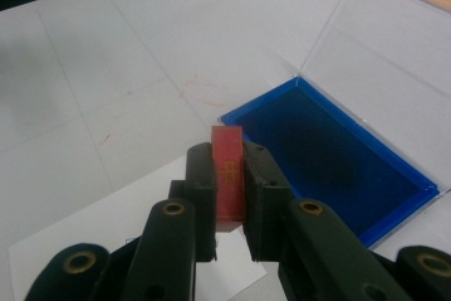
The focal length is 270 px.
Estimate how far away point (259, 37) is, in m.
0.299
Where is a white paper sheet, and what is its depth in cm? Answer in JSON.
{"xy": [109, 222], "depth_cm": 19.9}
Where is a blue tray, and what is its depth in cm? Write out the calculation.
Pixel: (344, 171)
Edges: (254, 101), (403, 220)
Apparent size = sqrt((403 - 254)^2 + (220 - 101)^2) = 191 px
Real size: about 13.1 cm
Distance from the camera = focal length * real size / apparent size = 270 * 13.1 / 191 = 18.5 cm
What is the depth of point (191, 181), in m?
0.080
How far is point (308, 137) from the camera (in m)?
0.205
